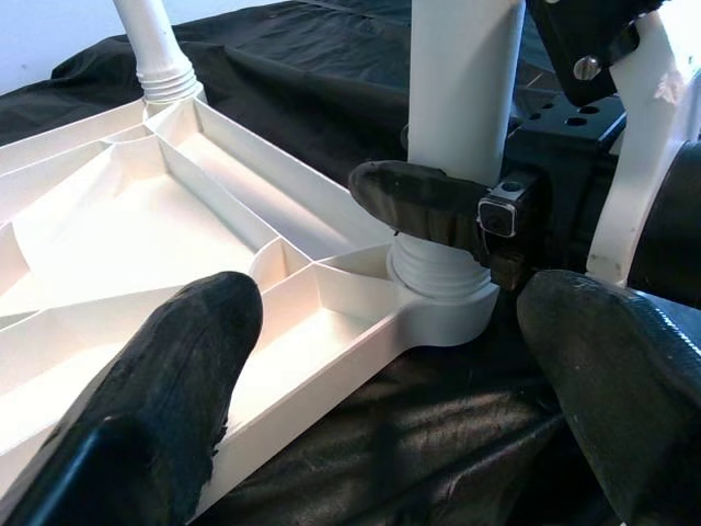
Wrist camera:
Range to the surface at x=337, y=409 in m? Leave out the unit. -> 0.203
Tell me the distance from the camera to the corner socket at x=438, y=289. [m] Leave out the unit. -> 0.193
Say the depth of the surface at x=177, y=261. [m] Leave out the unit. -> 0.261
